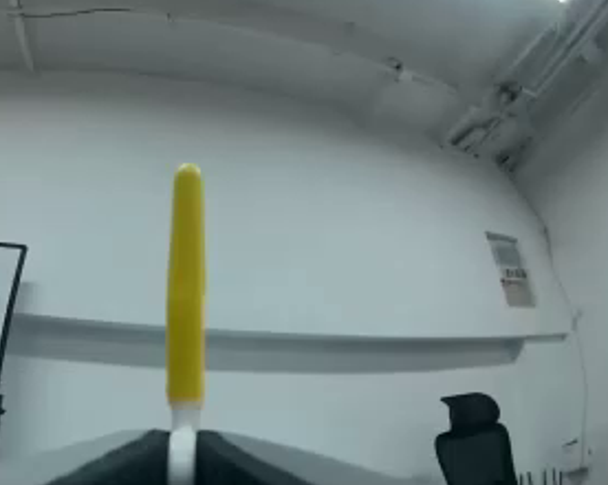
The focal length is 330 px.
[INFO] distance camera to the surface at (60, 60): 162 cm.
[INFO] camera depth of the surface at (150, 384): 126 cm.
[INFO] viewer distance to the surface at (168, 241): 144 cm.
